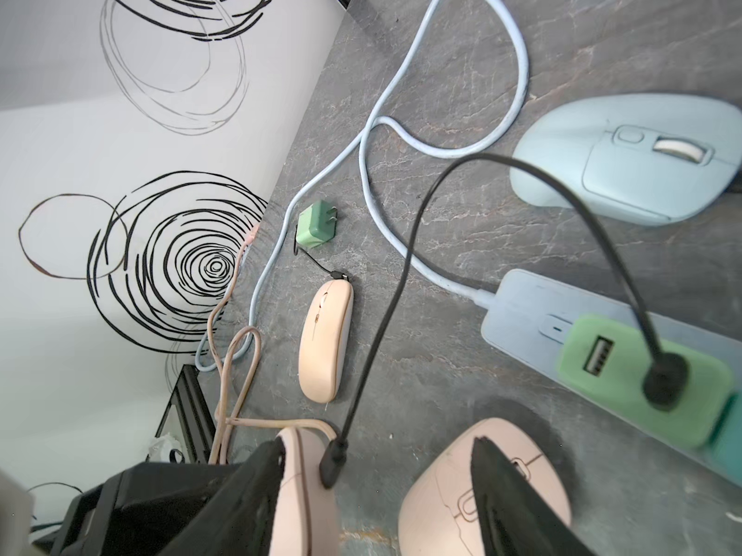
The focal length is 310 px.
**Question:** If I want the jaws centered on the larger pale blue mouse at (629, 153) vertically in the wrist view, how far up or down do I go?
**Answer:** up by 7.0 centimeters

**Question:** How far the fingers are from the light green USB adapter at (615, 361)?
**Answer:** around 8.0 centimeters

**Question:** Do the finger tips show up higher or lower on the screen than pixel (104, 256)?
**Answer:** lower

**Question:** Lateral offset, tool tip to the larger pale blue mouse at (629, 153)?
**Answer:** right by 12.1 centimeters

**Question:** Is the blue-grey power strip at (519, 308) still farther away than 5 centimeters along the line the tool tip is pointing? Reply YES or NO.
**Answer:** YES

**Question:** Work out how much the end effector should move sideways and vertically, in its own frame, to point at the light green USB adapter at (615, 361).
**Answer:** right by 7.6 centimeters; up by 2.0 centimeters

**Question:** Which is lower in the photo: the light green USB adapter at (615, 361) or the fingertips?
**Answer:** the fingertips

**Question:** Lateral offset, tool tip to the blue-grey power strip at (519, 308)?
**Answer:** right by 7.7 centimeters

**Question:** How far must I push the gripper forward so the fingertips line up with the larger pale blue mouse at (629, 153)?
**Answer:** around 9.8 centimeters

